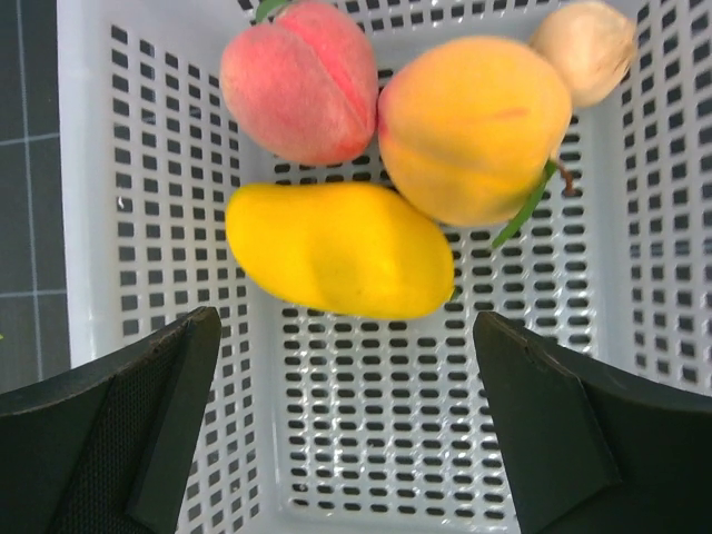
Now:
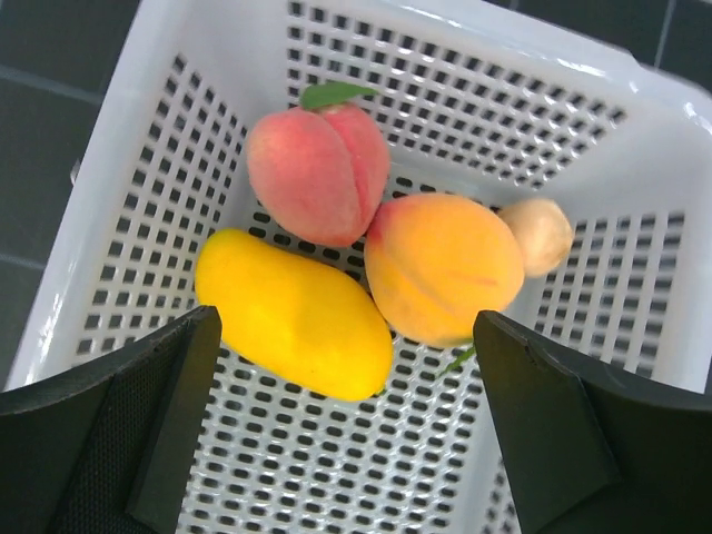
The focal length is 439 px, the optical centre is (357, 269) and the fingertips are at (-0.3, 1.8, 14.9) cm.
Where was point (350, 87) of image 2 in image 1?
out of view
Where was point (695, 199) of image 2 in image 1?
out of view
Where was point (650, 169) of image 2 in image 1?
out of view
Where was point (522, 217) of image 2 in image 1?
[551, 33]
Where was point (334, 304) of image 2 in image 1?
[359, 216]
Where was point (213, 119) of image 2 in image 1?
[186, 83]
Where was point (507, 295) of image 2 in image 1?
[550, 122]
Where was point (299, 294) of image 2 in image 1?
[321, 225]
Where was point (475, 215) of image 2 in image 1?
[472, 46]
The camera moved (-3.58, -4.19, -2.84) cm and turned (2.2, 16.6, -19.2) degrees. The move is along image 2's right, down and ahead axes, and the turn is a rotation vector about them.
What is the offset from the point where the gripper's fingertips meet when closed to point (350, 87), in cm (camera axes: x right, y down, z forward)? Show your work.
Same point in image 1: out of view, so can't triangulate
Depth ≈ 21.7 cm
Right of the camera = (x − centre x) × depth / focal length = (350 − 357) × 21.7 / 439 = -0.3 cm
Down from the camera = (y − centre y) × depth / focal length = (87 − 269) × 21.7 / 439 = -9.0 cm
From the fingertips = (right, down, depth) − fingertips = (-0.3, -9.0, 21.7) − (-0.3, 1.8, 14.9) = (0.0, -10.8, 6.8) cm
Between the fingers? no
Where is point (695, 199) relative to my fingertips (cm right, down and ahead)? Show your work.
Same point in image 1: out of view, so can't triangulate
Depth ≈ 18.9 cm
Right of the camera ≈ 14.8 cm
Down from the camera ≈ -3.1 cm
From the fingertips = (right, down, depth) − fingertips = (14.8, -3.1, 18.9) − (-0.3, 1.8, 14.9) = (15.1, -4.9, 4.0) cm
Between the fingers? no
